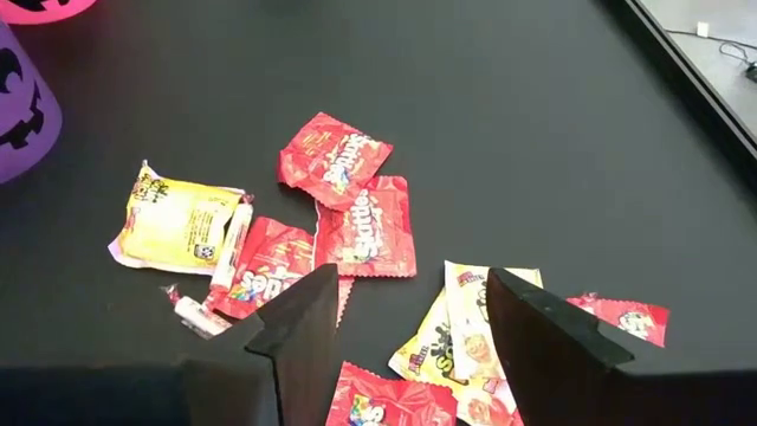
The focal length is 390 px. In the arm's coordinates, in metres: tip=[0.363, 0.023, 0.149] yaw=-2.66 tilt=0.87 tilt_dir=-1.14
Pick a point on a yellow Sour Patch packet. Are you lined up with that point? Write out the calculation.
Yellow Sour Patch packet: pixel (421, 361)
Spot straight below the gripper: (387, 360)
Error right in the picture: about 0.022 m
Error up in the picture: about -0.001 m
Picture right, in the arm's axes = (cos(yaw), sin(yaw)) = (cos(-2.66), sin(-2.66)) = (-0.886, -0.463)
Picture up, in the arm's axes = (-sin(yaw), cos(yaw)) = (0.463, -0.886)
Move = error right * picture right + error up * picture up = 0.022 * (-0.886, -0.463) + (-0.001) * (0.463, -0.886) = (-0.020, -0.009) m
Goal = tip + move = (0.363, 0.023) + (-0.020, -0.009) = (0.343, 0.014) m
Length of the move = sqrt((-0.020)^2 + (-0.009)^2) = 0.022 m
Lined up (within 0.02 m)? 0.022 >= 0.02, so no
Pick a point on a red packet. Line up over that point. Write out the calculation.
Red packet: pixel (332, 157)
Spot straight below the gripper: (387, 360)
Error right in the picture: about -0.043 m
Error up in the picture: about 0.147 m
Picture right, in the arm's axes = (cos(yaw), sin(yaw)) = (cos(-2.66), sin(-2.66)) = (-0.886, -0.463)
Picture up, in the arm's axes = (-sin(yaw), cos(yaw)) = (0.463, -0.886)
Move = error right * picture right + error up * picture up = -0.043 * (-0.886, -0.463) + 0.147 * (0.463, -0.886) = (0.106, -0.110) m
Goal = tip + move = (0.363, 0.023) + (0.106, -0.110) = (0.469, -0.087) m
Length of the move = sqrt(0.106^2 + (-0.110)^2) = 0.153 m
Lined up to begin with (within 0.02 m)? 0.153 >= 0.02, so no
